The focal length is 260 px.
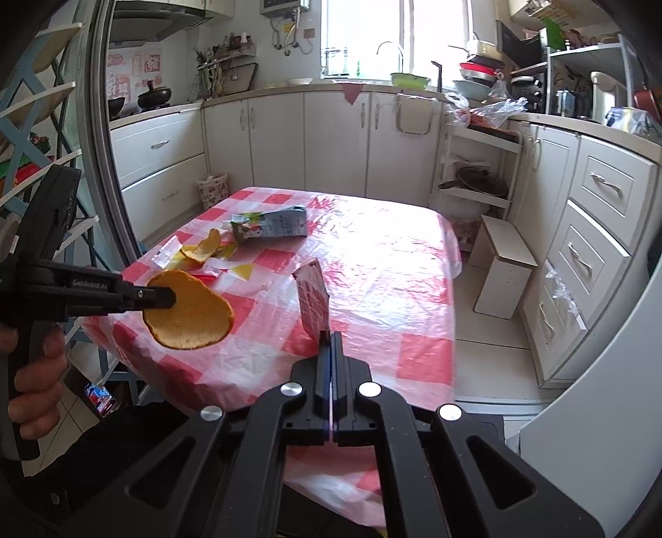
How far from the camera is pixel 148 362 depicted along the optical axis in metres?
0.215

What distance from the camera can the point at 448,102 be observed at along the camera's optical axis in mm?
907

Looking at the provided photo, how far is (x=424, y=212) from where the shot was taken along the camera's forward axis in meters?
0.515

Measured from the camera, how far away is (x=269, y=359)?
227 millimetres

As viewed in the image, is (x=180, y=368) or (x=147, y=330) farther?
(x=147, y=330)

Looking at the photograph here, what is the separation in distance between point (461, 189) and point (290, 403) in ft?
3.909

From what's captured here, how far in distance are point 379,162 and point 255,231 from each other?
1116mm

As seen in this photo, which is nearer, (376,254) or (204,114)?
(376,254)

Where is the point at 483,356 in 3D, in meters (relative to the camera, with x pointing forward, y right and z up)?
(0.715, 0.514, -0.269)

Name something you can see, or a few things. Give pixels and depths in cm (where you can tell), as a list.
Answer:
- blue carton (271, 224): 39.2 cm
- red wrapper (313, 298)
- table (414, 257): 37.6 cm

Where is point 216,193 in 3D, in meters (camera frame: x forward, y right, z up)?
(1.475, -0.748, 0.539)

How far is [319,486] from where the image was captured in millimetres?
144

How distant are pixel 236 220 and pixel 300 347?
0.243 meters

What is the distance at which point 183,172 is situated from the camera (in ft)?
4.398

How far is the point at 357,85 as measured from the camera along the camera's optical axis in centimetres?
104.1

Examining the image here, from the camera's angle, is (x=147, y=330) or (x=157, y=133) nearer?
(x=147, y=330)

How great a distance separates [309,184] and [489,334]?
49.56 inches

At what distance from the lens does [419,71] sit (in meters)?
1.254
